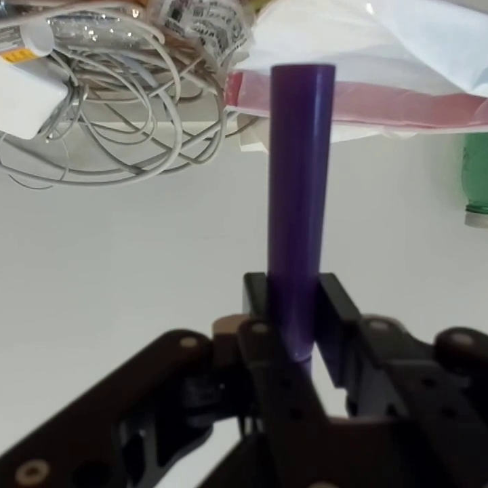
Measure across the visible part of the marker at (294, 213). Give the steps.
Real size ≈ 1.6 cm
Edges: (269, 212), (324, 216)
Size in the image = √((324 − 269)² + (216 − 212)²) = 55 px
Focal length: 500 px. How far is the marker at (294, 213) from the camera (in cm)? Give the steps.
Distance = focal length × real size / size in the image = 500 × 1.6 / 55 = 14.5 cm
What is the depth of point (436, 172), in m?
0.54
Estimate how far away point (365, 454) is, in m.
0.09
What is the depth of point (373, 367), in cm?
10.6
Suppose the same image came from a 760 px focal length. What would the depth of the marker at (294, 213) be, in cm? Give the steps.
Distance = focal length × real size / size in the image = 760 × 1.6 / 55 = 22.1 cm
